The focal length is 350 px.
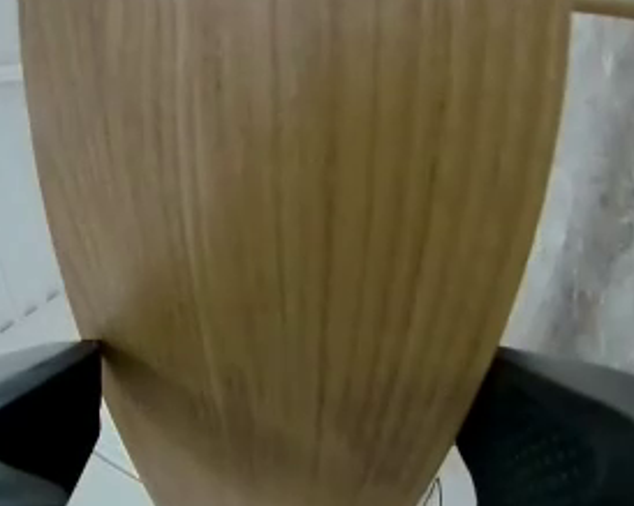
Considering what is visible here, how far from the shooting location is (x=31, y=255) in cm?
225.6

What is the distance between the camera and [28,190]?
2.094 m

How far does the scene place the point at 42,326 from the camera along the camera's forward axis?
7.635ft

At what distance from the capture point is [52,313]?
97.06 inches

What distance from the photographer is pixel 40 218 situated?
2.264 meters
